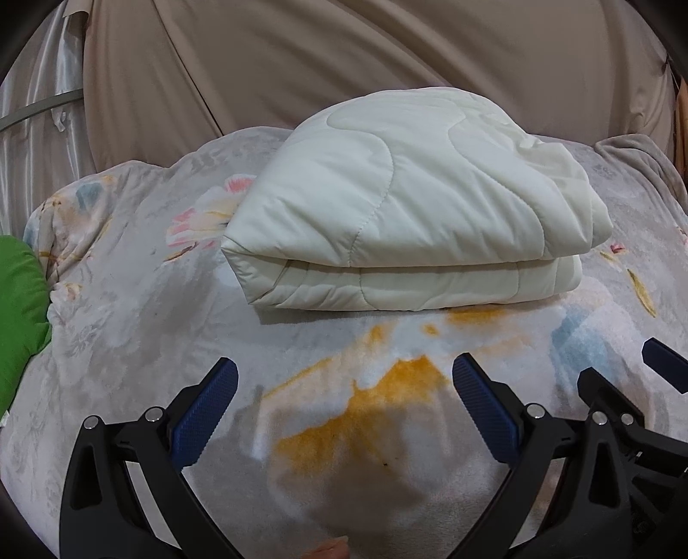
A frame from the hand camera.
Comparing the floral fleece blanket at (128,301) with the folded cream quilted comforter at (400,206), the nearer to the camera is the folded cream quilted comforter.
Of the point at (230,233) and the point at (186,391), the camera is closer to the point at (186,391).
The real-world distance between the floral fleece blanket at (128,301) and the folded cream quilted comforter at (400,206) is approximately three hundred eleven millimetres.
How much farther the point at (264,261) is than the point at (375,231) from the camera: twenty-one millimetres.
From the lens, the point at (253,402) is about one hundred forty-one millimetres away.
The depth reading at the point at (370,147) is one hundred thirty-four millimetres.
